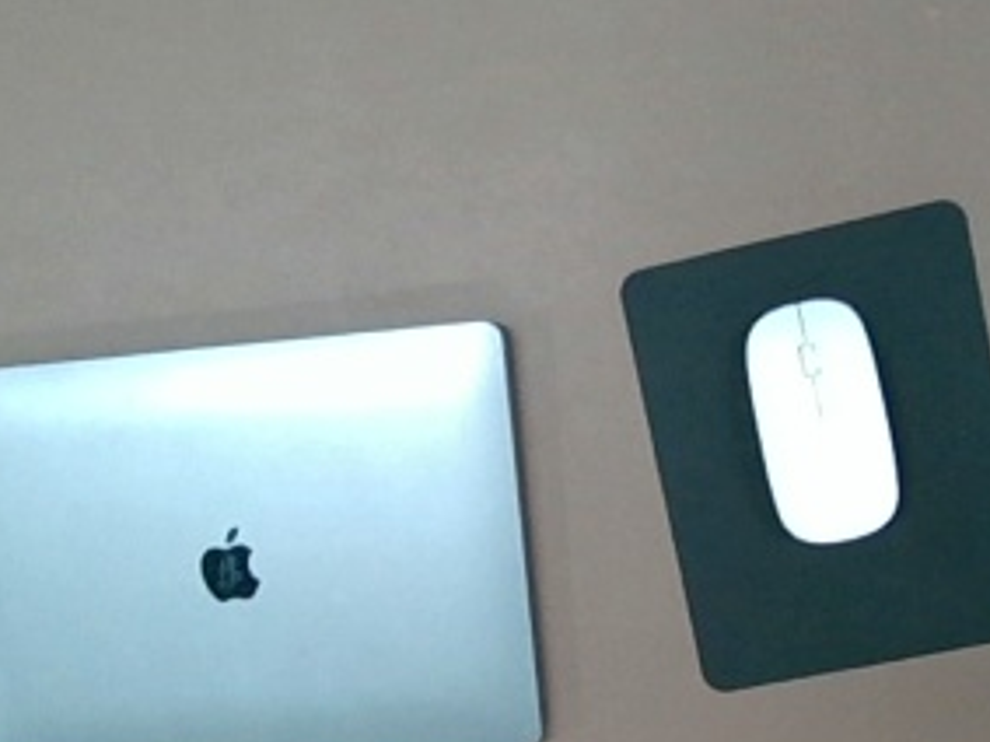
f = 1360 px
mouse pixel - (827, 418)
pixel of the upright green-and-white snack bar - not visible
